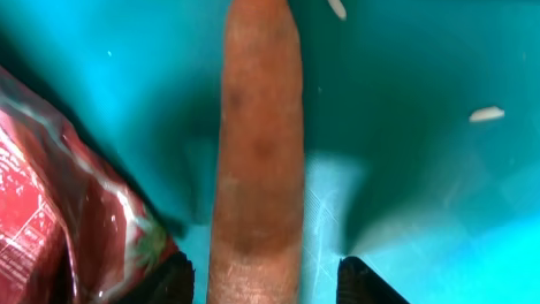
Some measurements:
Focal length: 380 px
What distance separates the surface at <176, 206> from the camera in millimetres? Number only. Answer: 108
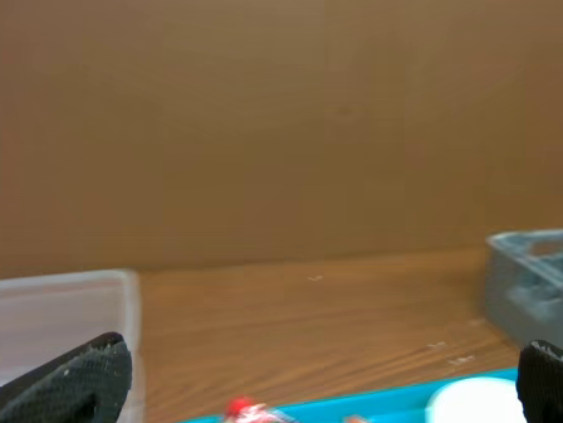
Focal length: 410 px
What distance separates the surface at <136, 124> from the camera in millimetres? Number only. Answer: 579
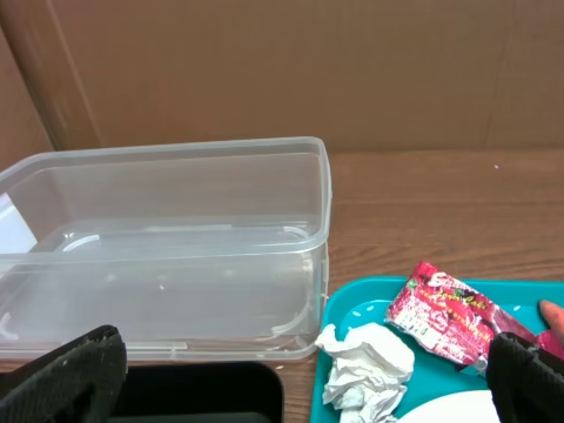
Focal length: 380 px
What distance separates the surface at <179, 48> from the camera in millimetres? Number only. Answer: 589
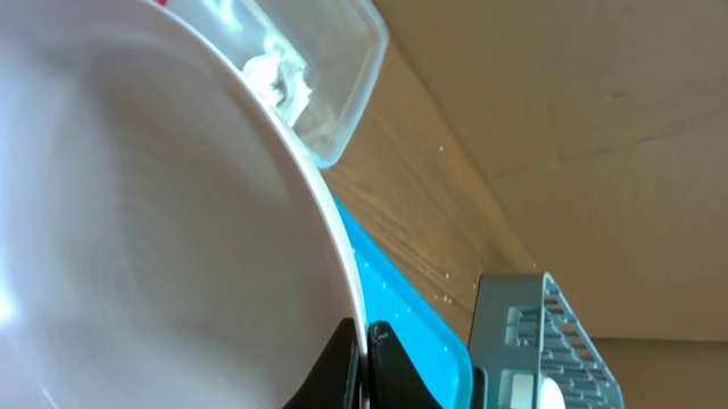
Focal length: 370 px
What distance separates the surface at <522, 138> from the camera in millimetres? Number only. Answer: 631
